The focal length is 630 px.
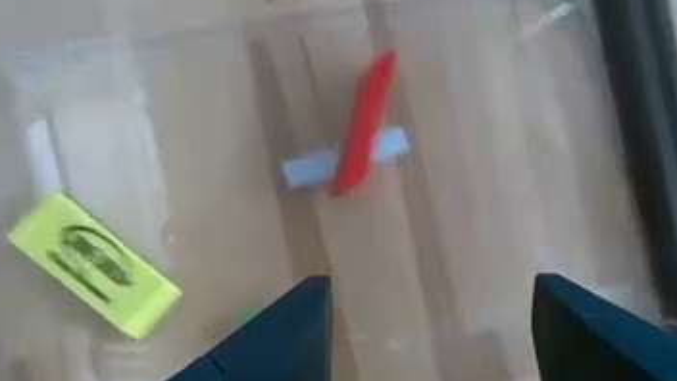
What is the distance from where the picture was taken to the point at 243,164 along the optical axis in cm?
21.4

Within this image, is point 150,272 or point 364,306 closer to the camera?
point 150,272

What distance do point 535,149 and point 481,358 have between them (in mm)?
82

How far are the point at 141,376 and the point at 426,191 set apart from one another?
11.4cm

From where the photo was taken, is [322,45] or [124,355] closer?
[124,355]

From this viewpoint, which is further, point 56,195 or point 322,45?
point 322,45

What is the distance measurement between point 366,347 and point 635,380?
0.502ft

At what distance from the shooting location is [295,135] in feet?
0.718

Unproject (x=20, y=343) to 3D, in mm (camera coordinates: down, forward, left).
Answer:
(47, 197, 98)

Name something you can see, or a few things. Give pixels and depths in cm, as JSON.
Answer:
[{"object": "red eraser", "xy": [368, 126], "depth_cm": 22.3}, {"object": "yellow eraser", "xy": [95, 264], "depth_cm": 19.5}]

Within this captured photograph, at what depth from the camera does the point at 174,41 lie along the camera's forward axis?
21.4cm

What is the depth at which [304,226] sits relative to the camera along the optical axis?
21.7cm

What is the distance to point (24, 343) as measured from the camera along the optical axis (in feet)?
0.648

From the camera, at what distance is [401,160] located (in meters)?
0.225

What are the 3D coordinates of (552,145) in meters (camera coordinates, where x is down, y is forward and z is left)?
(-0.018, 0.237, -0.084)

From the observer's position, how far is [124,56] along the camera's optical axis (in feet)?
0.690

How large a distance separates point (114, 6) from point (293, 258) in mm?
103

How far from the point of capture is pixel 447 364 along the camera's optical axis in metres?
0.222
